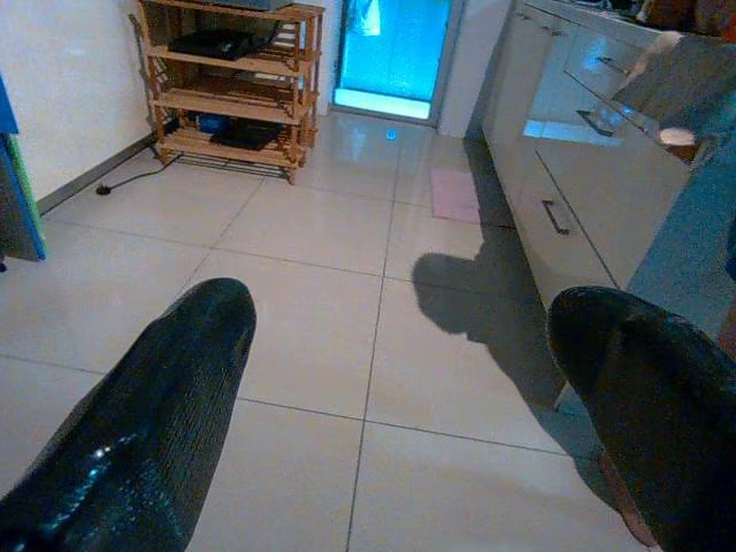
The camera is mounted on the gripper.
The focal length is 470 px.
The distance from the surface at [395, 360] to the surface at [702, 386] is 101.9 cm.
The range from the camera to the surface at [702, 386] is 6.5 cm.
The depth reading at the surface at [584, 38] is 119.7 cm.
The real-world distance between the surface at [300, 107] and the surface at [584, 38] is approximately 90.3 cm.
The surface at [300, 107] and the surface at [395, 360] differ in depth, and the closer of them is the surface at [395, 360].
